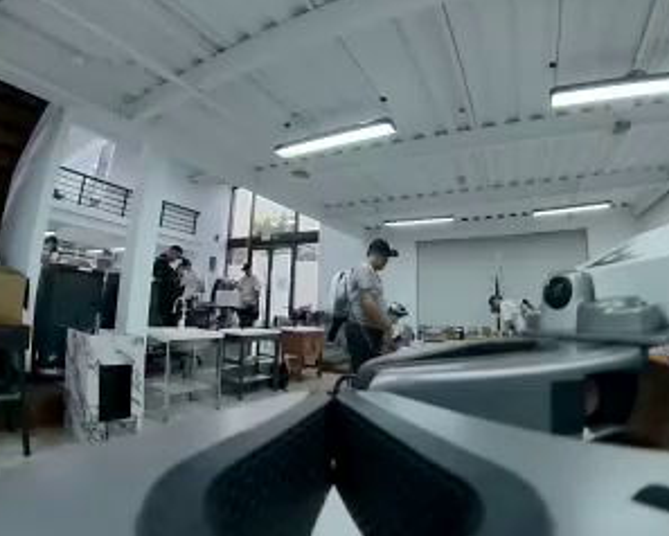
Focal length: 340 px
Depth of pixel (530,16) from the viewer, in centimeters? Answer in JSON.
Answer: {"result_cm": 170.9}
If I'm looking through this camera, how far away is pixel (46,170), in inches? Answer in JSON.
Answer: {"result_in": 93.4}
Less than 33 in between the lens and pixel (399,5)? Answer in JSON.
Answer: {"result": false}
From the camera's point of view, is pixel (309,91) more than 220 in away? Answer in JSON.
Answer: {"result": false}
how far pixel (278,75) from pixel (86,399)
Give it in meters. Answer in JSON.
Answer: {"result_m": 2.941}
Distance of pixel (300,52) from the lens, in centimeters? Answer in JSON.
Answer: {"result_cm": 222.9}
